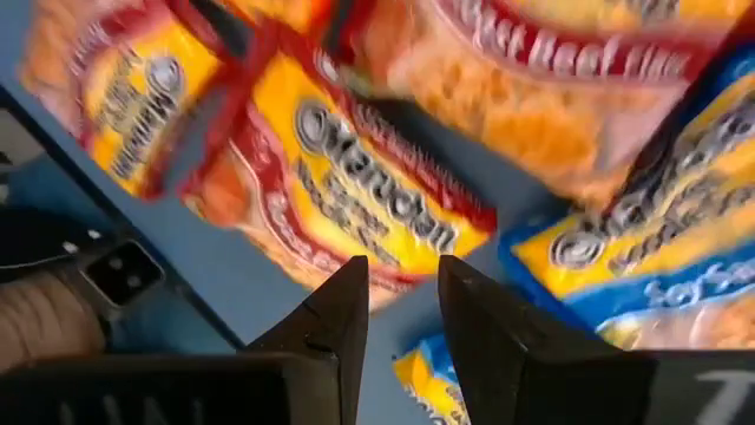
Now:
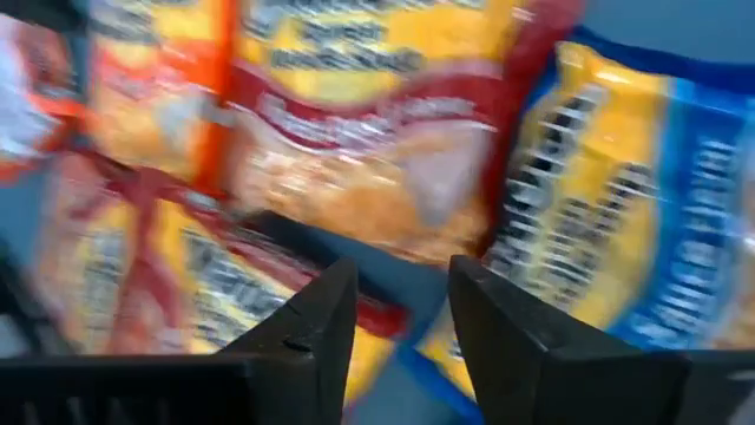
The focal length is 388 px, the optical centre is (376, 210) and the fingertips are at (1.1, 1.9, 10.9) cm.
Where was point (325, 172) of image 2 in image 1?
[499, 89]
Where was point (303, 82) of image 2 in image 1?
out of view
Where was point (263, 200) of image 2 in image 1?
[410, 90]
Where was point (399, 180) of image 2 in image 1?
[589, 125]
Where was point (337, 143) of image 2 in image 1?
[526, 64]
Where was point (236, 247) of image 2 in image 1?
[367, 133]
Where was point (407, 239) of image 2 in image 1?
[567, 175]
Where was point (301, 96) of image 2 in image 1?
out of view
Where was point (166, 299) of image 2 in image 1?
[274, 167]
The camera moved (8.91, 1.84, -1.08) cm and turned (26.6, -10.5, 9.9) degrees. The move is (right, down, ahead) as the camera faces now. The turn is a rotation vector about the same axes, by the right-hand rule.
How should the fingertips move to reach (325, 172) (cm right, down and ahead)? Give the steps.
Same point in image 1: (499, 89)
Lens distortion: small
With the camera's turn undone = (499, 89) rotated by (-26.6, 10.5, -9.9) degrees = (567, 245)
Parallax in x = 567 − 325 = 242 px
Pixels from centre = 567 − 376 = 191 px
Depth = (focal length × move right − pixels from centre × move ahead) ÷ parallax = (388 × 8.91 − 191 × (-1.08)) ÷ 242 = (3457.08 − (-206.28)) ÷ 242 = 3663.36 ÷ 242 = 15.1 cm
Right of the camera = (x − centre x) × depth ÷ focal length = (325 − 376) × 15.1 ÷ 388 = -2.0 cm
Down from the camera = (y − centre y) × depth ÷ focal length = (172 − 210) × 15.1 ÷ 388 = -1.5 cm
From the fingertips = (right, down, depth) − fingertips = (-2.0, -1.5, 15.1) − (1.1, 1.9, 10.9) = (-3.1, -3.4, 4.2) cm
Between the fingers? no
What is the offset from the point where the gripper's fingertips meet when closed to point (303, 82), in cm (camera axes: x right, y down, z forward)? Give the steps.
Same point in image 1: out of view, so can't triangulate
Estimated depth ≈ 14.7 cm
Right of the camera = (x − centre x) × depth ÷ focal length = (303 − 376) × 14.7 ÷ 388 = -2.8 cm
Down from the camera = (y − centre y) × depth ÷ focal length = (82 − 210) × 14.7 ÷ 388 = -4.8 cm
From the fingertips = (right, down, depth) − fingertips = (-2.8, -4.8, 14.7) − (1.1, 1.9, 10.9) = (-3.9, -6.7, 3.8) cm
Between the fingers? no
